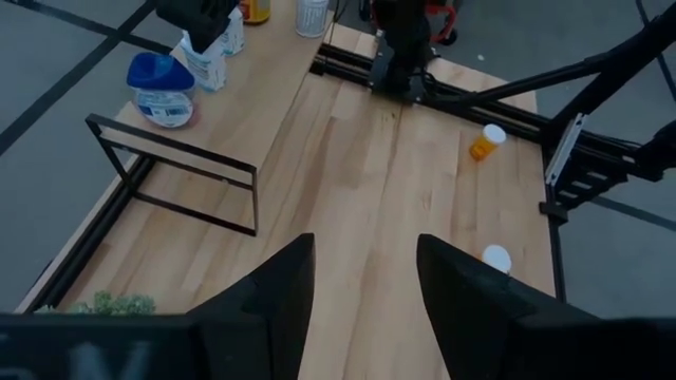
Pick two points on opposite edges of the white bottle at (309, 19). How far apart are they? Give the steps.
Physical span ≈ 4.8 cm
Endpoints: (296, 19), (325, 19)
Span in pixels = 325 - 296 = 29 px
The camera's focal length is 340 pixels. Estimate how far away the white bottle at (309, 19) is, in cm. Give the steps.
Distance from the camera = focal length * physical span / span in pixels = 340 * 4.8 / 29 = 56.3 cm
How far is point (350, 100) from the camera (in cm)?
73.5
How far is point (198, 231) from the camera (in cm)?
52.6
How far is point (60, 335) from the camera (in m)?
0.04
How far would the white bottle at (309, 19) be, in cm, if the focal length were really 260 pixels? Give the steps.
Distance from the camera = focal length * physical span / span in pixels = 260 * 4.8 / 29 = 43.0 cm
